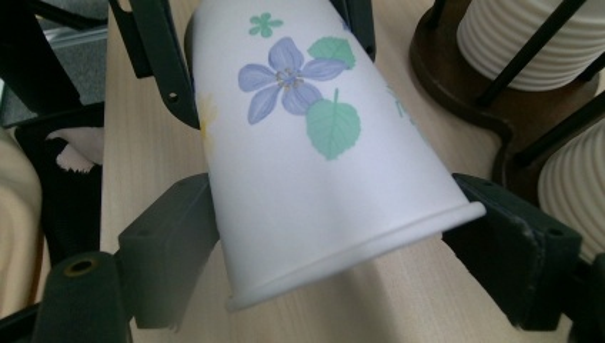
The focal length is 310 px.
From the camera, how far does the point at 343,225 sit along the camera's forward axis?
0.05 m

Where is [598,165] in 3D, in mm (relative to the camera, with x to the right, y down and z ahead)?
(113, -2, 117)

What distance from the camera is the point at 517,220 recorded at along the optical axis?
0.215 feet

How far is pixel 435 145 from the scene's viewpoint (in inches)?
6.83

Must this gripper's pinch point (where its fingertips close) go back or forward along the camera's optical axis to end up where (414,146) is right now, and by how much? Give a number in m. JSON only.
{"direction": "back", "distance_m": 0.048}

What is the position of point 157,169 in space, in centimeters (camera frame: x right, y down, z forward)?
(-7.8, -0.1, 16.8)

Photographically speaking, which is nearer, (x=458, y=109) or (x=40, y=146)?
(x=458, y=109)

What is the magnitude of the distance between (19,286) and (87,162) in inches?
3.97

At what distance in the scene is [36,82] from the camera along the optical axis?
13.35 inches

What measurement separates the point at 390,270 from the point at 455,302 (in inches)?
1.24

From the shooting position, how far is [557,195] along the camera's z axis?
0.444 ft

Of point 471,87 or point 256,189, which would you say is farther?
point 471,87

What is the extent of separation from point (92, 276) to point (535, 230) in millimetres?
84

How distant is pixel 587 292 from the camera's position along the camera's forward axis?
0.194 ft

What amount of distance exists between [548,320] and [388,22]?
7.97 inches

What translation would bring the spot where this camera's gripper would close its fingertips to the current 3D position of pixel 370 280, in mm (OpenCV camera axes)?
(23, 44, 31)

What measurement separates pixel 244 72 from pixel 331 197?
0.04 metres

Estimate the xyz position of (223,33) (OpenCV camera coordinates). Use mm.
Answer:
(-20, -35, 79)

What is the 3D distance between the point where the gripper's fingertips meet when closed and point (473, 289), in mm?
89

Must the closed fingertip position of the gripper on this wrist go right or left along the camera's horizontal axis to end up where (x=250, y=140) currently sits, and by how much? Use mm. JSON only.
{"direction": "left", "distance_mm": 20}

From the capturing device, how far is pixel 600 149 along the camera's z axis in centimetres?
11.8

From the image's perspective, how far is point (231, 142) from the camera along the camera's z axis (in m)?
0.07

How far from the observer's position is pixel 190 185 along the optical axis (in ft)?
0.26

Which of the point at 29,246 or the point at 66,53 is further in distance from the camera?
the point at 66,53

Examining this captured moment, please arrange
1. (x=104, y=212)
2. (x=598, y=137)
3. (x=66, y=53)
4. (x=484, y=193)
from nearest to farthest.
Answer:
(x=484, y=193)
(x=598, y=137)
(x=104, y=212)
(x=66, y=53)

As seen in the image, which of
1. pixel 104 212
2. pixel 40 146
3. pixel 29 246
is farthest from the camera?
pixel 40 146

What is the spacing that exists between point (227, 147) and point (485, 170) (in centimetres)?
15.1
